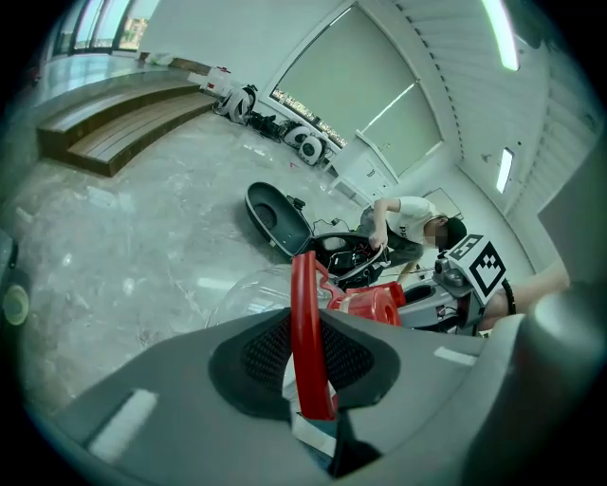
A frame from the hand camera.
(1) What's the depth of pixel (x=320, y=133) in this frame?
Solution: 2.32 meters
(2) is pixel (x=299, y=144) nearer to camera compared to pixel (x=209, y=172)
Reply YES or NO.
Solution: NO
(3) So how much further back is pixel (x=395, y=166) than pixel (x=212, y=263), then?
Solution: 2.60 meters
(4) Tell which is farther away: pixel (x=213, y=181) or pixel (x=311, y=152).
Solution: pixel (x=311, y=152)
